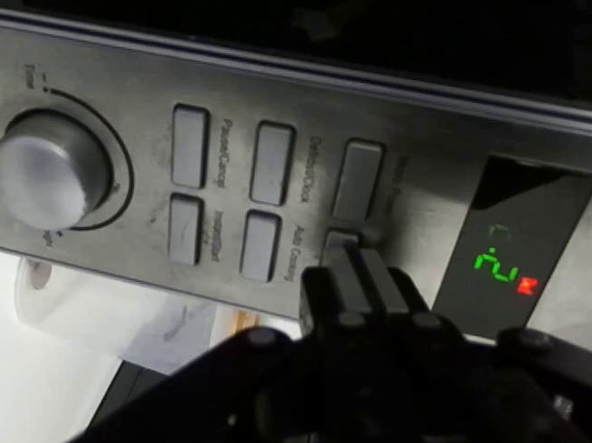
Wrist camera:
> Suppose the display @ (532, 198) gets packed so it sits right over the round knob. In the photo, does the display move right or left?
left
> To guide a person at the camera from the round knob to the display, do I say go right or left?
right
